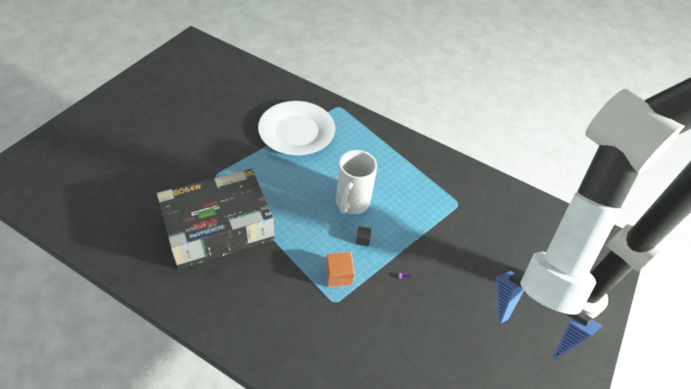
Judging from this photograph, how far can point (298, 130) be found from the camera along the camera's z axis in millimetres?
1150

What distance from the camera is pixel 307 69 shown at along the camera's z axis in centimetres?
239.9

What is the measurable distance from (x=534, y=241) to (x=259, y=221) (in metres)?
0.545

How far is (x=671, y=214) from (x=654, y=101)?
287 millimetres

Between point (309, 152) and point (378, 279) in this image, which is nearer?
point (378, 279)

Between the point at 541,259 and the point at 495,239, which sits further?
the point at 495,239

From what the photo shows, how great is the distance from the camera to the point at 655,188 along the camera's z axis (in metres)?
2.111

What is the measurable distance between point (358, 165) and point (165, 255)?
0.400 metres

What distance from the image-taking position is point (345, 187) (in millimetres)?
942

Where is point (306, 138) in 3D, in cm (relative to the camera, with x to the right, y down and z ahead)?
(-8.7, -12.5, 113.7)

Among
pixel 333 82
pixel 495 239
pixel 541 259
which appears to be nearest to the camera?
pixel 541 259

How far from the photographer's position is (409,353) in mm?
857

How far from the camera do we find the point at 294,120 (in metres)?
1.170

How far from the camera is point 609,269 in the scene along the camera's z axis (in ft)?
2.718

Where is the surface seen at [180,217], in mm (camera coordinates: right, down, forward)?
(-291, 40, 897)

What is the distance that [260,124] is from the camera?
3.733ft

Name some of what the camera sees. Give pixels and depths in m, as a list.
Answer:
- box (216, 218): 0.903 m
- cube (363, 236): 0.961 m
- block (339, 269): 0.891 m
- plate (296, 127): 1.155 m

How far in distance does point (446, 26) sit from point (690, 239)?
1529 millimetres
